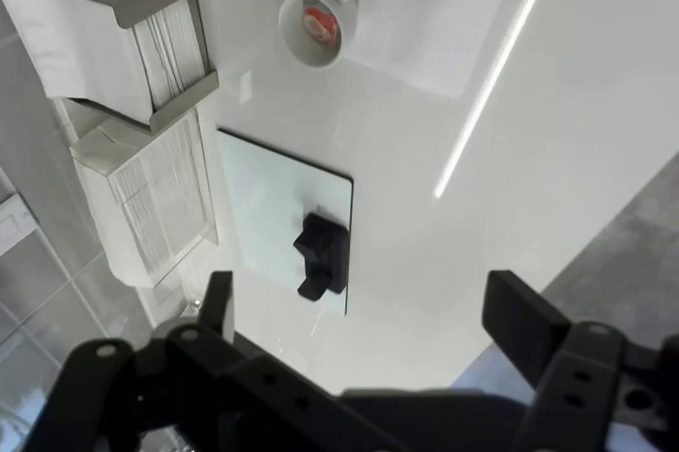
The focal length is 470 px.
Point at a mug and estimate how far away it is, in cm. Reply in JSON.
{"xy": [334, 36], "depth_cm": 37.4}
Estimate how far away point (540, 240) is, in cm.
42.7
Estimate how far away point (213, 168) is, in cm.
67.8
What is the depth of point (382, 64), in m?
0.40
